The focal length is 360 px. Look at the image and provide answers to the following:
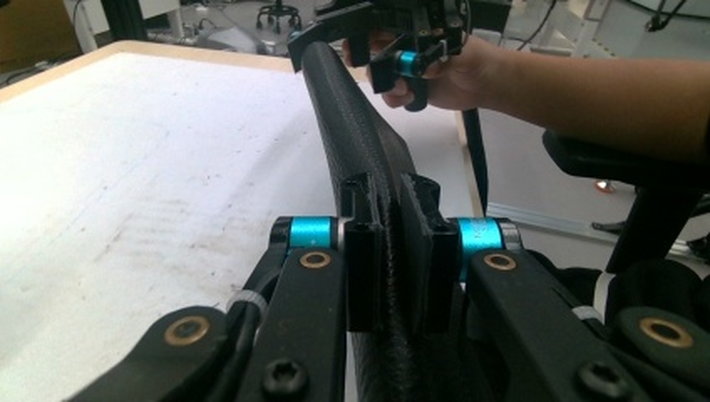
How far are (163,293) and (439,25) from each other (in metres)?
0.258

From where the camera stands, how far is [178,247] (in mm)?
255

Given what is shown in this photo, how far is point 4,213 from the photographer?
0.267 meters

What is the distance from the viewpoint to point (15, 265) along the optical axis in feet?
0.762

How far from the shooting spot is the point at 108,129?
369 mm

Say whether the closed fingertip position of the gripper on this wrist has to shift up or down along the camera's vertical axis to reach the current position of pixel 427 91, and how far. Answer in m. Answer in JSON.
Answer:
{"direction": "up", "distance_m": 0.111}

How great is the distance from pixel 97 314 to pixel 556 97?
0.416 metres

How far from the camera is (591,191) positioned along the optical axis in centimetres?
162.2

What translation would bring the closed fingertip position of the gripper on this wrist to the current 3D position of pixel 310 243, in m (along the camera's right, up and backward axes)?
(-0.021, -0.003, 0.024)

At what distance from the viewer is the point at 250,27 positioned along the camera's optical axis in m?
2.779

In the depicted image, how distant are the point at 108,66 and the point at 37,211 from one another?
1.034ft

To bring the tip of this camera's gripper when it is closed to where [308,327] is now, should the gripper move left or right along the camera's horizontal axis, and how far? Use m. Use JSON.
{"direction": "left", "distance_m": 0.017}

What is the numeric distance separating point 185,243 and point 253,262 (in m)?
0.053

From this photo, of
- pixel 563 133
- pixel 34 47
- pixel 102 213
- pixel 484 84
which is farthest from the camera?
pixel 34 47

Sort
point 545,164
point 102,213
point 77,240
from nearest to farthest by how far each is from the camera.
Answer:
point 77,240
point 102,213
point 545,164

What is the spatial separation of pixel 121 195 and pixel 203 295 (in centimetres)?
13.2

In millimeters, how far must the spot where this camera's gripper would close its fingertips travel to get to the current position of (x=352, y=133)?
68

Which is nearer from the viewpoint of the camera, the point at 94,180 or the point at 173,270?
the point at 173,270

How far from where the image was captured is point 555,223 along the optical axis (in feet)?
4.652

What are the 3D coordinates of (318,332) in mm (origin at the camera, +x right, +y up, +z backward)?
(-6, -20, -56)

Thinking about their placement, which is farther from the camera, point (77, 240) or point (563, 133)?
point (563, 133)

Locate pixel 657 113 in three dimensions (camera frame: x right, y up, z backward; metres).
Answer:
(0.289, 0.084, -0.345)

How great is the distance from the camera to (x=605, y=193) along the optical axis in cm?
162.4

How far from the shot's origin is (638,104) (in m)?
0.347

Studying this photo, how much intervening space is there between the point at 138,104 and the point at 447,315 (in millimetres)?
451

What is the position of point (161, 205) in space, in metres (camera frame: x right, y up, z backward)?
(-0.153, -0.003, -0.287)
